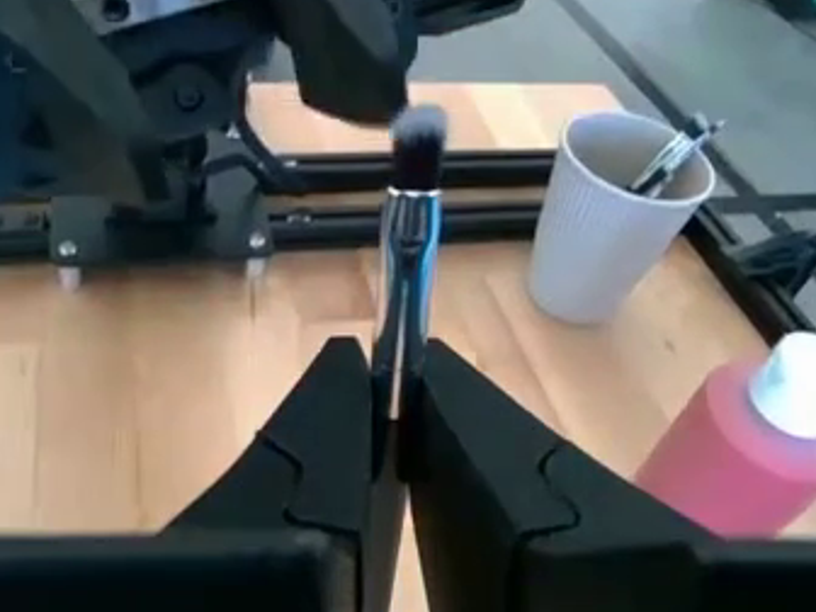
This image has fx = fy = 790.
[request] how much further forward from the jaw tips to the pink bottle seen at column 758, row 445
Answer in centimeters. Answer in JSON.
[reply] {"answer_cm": 12.1}
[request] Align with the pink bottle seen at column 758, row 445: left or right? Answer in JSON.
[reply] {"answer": "right"}
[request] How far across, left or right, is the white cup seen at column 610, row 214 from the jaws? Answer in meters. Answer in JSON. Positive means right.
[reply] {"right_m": 0.143}
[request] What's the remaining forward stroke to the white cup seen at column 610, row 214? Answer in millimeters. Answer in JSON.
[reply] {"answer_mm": 297}
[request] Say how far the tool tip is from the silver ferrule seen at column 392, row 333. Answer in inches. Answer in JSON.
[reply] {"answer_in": 0.7}
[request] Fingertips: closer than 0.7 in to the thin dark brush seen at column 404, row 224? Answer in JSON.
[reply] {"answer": false}
